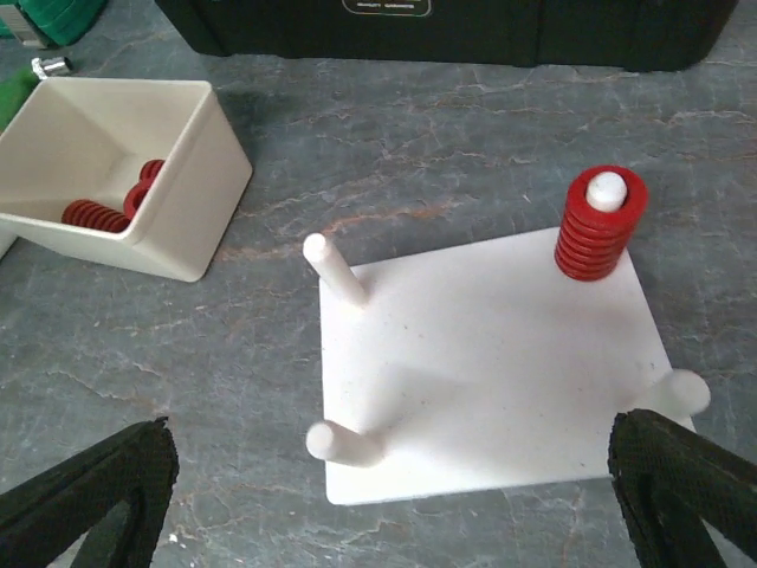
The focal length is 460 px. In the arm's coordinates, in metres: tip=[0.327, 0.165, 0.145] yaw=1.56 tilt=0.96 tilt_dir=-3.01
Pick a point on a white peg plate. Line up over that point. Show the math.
White peg plate: at (497, 355)
Going straight down, the gripper lands at: (436, 480)
Offset right in the picture ~ 0.031 m
Offset up in the picture ~ 0.052 m
Picture right, in the arm's axes = (cos(yaw), sin(yaw)) = (cos(1.56), sin(1.56)) = (0.011, 1.000)
Picture up, in the arm's axes = (-sin(yaw), cos(yaw)) = (-1.000, 0.011)
Move = offset right * picture right + offset up * picture up = 0.031 * (0.011, 1.000) + 0.052 * (-1.000, 0.011) = (-0.052, 0.032) m
Goal = tip + move = (0.327, 0.165) + (-0.052, 0.032) = (0.275, 0.197) m
Length of the move = sqrt((-0.052)**2 + 0.032**2) = 0.061 m
Already lined up (within 0.02 m)? 0.061 >= 0.02, so no
